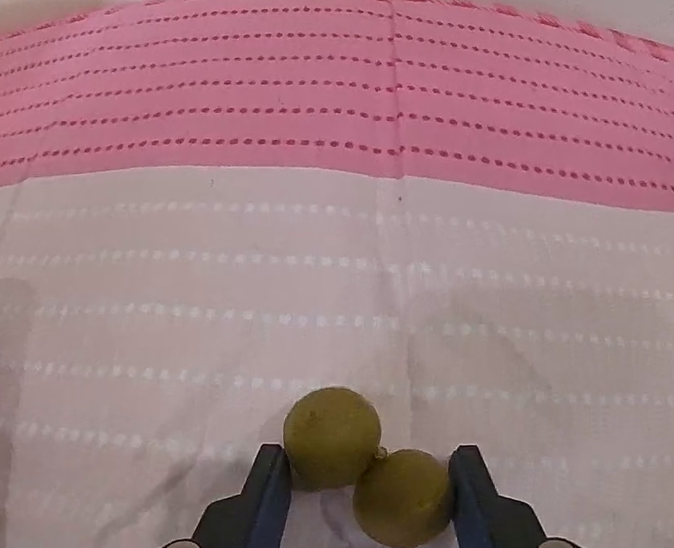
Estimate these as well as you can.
Find the distance between the point at (59, 100) and the camera. Report lengths in centimeters. Round it. Answer in a sentence.
By my estimate, the point at (59, 100) is 21 cm from the camera.
how much further is the point at (176, 180) than the point at (224, 372) from the cam
Report lengths in centimeters. Round it. Answer in a sentence.
The depth gap between the point at (224, 372) and the farther point at (176, 180) is 4 cm.
Compared to the point at (406, 467), how much farther from the lens is the point at (385, 174)? Report lengths in centimeters. Round it. Answer in a sentence.
Subtracting the depth of the point at (406, 467) from that of the point at (385, 174) gives 7 cm.
Estimate depth: the point at (102, 44). Report lengths in centimeters. Round it. Answer in a sentence.
The photo places the point at (102, 44) at a depth of 23 cm.
